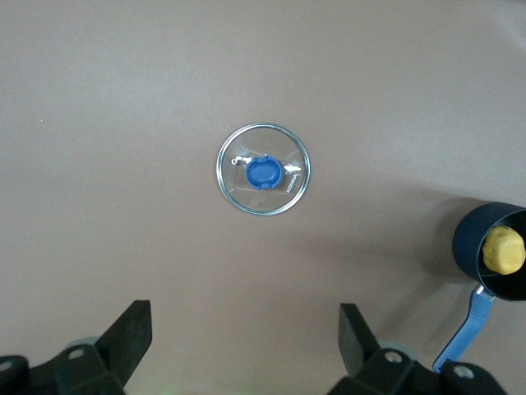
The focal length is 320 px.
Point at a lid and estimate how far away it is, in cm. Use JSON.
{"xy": [264, 164], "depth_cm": 54.0}
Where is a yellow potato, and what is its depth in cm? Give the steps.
Position in the image: (503, 248)
Endpoints: (504, 226), (504, 274)
Size in the image = 274 - 226 = 48 px
True size ~ 8.4 cm
Distance from the camera = focal length * true size / size in the image = 320 * 8.4 / 48 = 56.0 cm
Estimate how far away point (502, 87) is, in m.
0.572
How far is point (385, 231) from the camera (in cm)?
61.8
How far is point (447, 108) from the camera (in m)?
0.578
